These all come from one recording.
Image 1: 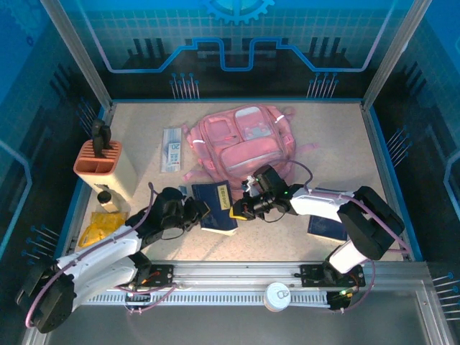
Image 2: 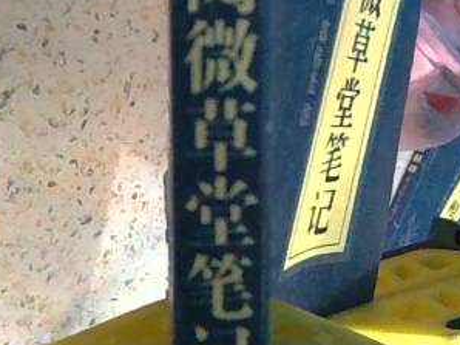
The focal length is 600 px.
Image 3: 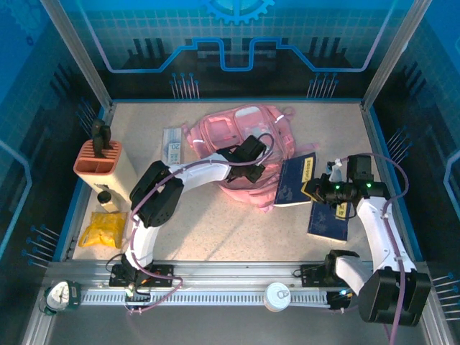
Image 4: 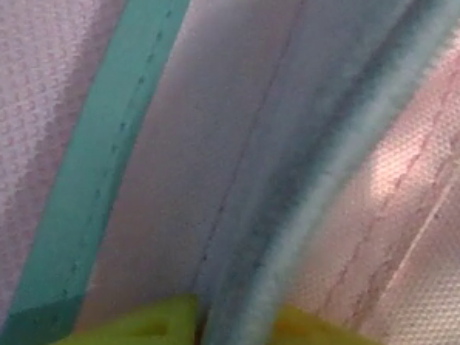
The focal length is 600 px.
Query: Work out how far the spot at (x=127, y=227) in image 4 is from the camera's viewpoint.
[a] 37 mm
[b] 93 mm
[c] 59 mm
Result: [b]
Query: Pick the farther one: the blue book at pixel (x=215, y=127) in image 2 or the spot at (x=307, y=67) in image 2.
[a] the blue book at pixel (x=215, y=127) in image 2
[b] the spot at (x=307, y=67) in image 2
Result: [b]
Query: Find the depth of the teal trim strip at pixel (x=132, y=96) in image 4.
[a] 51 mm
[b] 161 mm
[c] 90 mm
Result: [c]
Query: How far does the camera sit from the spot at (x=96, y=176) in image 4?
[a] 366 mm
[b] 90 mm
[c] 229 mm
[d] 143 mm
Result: [b]
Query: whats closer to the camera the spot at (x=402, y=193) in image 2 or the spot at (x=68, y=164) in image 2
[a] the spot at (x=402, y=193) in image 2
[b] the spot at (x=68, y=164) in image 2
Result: [b]
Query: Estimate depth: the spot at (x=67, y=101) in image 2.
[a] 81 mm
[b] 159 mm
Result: [b]
